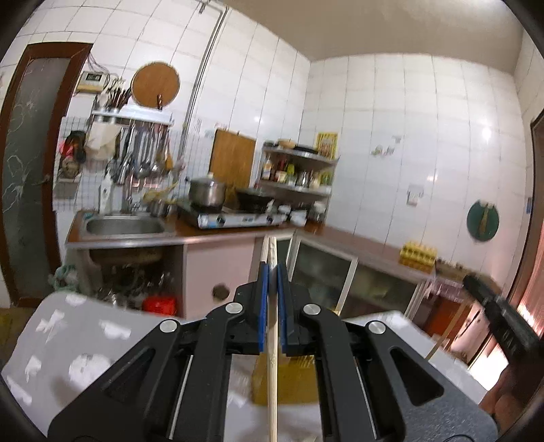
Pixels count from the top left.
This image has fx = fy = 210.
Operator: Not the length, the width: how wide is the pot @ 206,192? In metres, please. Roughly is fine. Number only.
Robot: 0.2
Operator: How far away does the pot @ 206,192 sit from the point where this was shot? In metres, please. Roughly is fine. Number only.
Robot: 1.2
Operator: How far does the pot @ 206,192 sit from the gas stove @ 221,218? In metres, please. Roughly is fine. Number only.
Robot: 0.2
